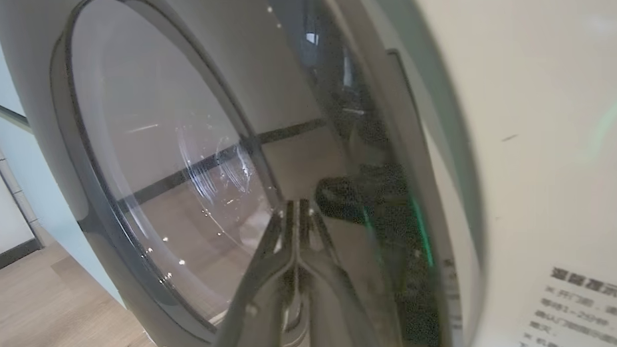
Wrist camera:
the spot at pixel (527, 191) distance from lens	92 mm
distance from the spot at pixel (532, 119) to the spot at pixel (527, 191)	21 mm
the spot at pixel (607, 114) to the spot at pixel (518, 18) dist	31 mm
the spot at pixel (554, 235) z distance from camera	94 mm
the spot at pixel (532, 119) distance from lens	84 mm
